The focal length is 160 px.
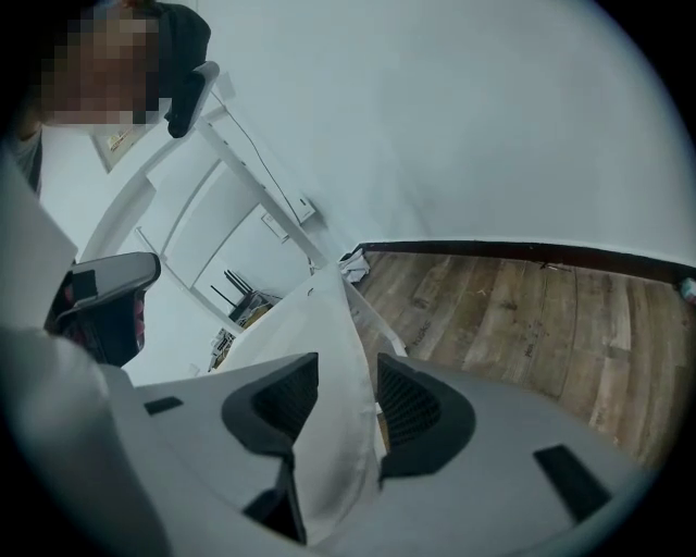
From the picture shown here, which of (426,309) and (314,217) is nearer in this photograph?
(426,309)

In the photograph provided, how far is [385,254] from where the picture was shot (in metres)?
1.00

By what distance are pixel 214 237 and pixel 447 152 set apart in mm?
650

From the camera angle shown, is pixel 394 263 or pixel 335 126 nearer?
pixel 335 126

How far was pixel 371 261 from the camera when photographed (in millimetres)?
1056

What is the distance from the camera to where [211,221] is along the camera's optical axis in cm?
26.9

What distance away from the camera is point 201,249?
29.0 cm

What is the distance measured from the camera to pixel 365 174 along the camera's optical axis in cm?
65.1

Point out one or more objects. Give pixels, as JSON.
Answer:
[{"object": "floor", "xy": [522, 314]}]

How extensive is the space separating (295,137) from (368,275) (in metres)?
0.87

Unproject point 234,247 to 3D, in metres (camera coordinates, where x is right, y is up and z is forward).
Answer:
(-0.667, 0.177, 0.842)

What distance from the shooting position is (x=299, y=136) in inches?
26.20

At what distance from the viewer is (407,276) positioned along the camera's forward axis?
2.495 feet

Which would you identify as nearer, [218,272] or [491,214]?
[491,214]

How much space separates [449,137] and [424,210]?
300 mm

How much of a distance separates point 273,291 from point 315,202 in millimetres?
619

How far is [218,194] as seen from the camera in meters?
0.25

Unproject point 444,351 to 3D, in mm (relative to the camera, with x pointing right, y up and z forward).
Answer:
(295, -229, 441)
